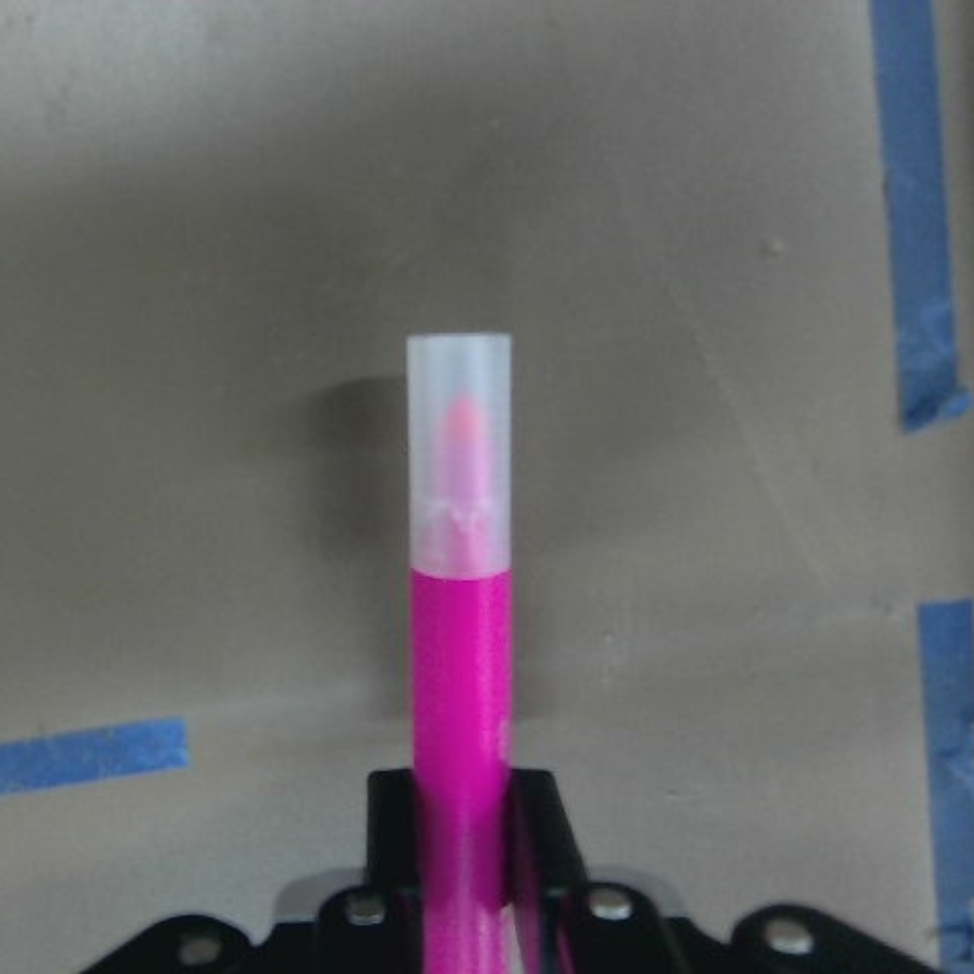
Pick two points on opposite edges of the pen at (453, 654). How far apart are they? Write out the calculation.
Actual span: about 1.5 cm
Opposite edges: (414, 654), (510, 654)
Span in the image = 510 - 414 = 96 px
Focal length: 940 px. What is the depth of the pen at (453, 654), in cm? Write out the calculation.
Distance from the camera = focal length * actual span / span in the image = 940 * 1.5 / 96 = 14.7 cm
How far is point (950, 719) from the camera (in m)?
0.17
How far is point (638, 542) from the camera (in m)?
0.16
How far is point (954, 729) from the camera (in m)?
0.17
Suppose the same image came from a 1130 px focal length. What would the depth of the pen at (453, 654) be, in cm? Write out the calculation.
Distance from the camera = focal length * actual span / span in the image = 1130 * 1.5 / 96 = 17.7 cm
